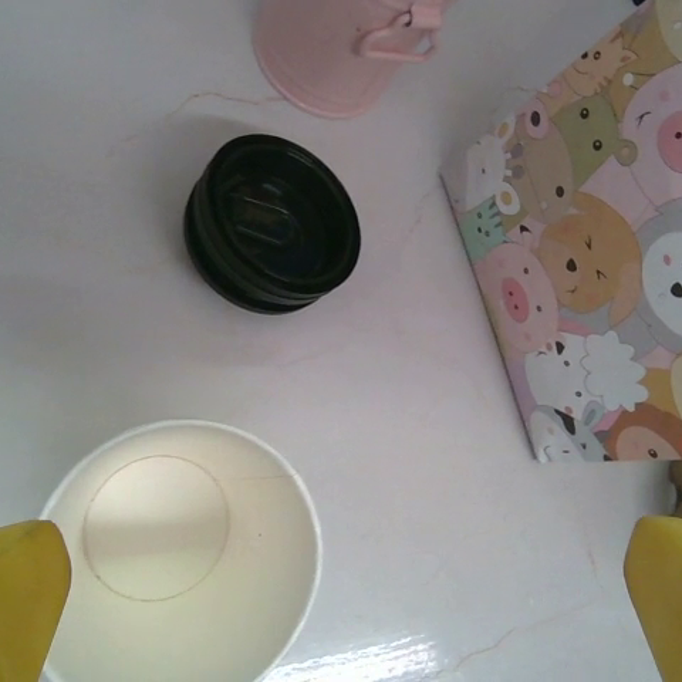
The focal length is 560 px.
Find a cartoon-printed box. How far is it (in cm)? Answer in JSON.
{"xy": [621, 209], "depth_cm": 26.0}
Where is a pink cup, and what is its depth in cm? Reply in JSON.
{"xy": [330, 53], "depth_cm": 30.5}
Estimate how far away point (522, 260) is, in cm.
32.4
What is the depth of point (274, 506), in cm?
20.6
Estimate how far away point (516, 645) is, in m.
0.339
